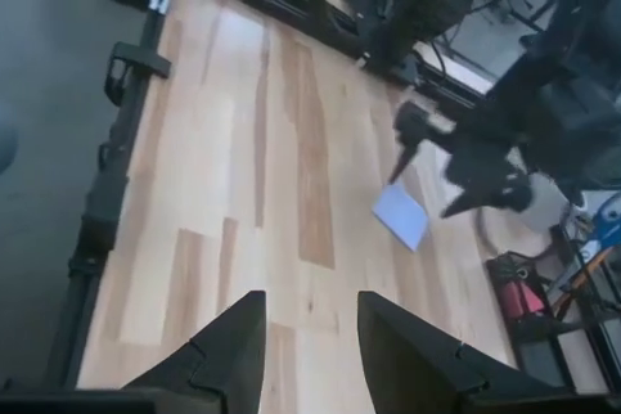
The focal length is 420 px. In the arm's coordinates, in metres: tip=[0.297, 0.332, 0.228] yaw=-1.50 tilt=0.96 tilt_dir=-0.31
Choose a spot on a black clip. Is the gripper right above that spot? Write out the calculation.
Black clip: at (140, 59)
Spot straight below the gripper: (127, 402)
Offset right in the picture ≈ -0.043 m (measured in the arm's xy plane; from this camera angle, the point appears right of the landing spot)
Offset up in the picture ≈ 0.343 m
Picture right, in the arm's axes = (cos(yaw), sin(yaw)) = (cos(-1.50), sin(-1.50)) = (0.071, -0.997)
Picture up, in the arm's axes = (-sin(yaw), cos(yaw)) = (0.997, 0.071)
Move = offset right × picture right + offset up × picture up = -0.043 × (0.071, -0.997) + 0.343 × (0.997, 0.071) = (0.339, 0.067) m
Target = tip + move = (0.297, 0.332) + (0.339, 0.067) = (0.636, 0.399) m
Distance to move = √(0.339² + 0.067²) = 0.346 m
Lined up (within 0.02 m)? 0.346 ≥ 0.02, so no
